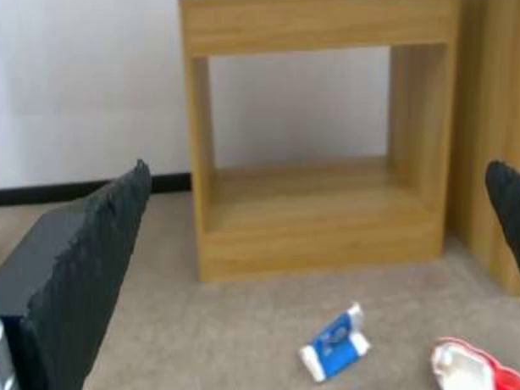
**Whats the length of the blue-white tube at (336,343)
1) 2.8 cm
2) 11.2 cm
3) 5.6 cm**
2

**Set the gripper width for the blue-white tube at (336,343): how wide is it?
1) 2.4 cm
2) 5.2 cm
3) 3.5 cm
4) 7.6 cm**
4

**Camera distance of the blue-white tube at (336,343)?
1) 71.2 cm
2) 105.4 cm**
1

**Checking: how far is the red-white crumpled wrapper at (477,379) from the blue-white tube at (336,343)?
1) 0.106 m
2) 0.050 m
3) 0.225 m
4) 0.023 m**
3

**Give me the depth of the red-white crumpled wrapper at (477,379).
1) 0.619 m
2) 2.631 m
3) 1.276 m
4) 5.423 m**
1

